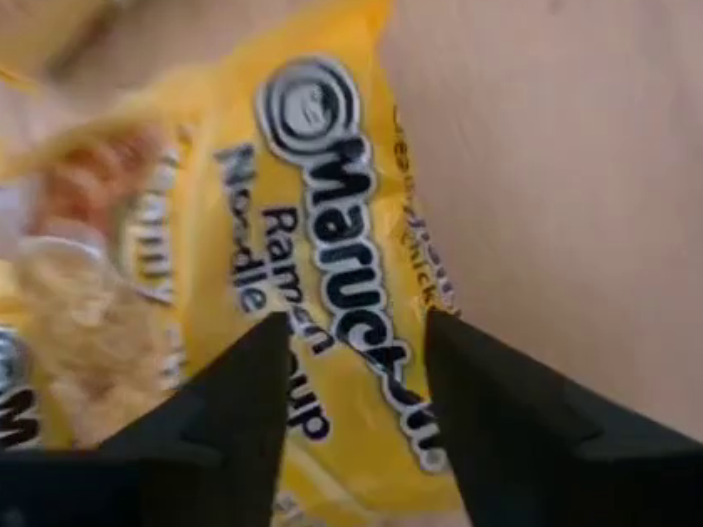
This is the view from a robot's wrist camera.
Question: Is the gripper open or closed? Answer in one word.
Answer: Open

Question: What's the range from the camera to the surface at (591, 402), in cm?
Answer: Approximately 7.1cm

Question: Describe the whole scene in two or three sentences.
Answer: A yellow packet of Maruchan ramen noodle soup lies on a light, wood-toned surface, with parts of other yellow packaging at the left edge. The packet has a picture of noodles on its left side. Two dark gripper fingers reach in from the bottom of the view.

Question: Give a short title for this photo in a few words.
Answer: Gripper over a ramen packet

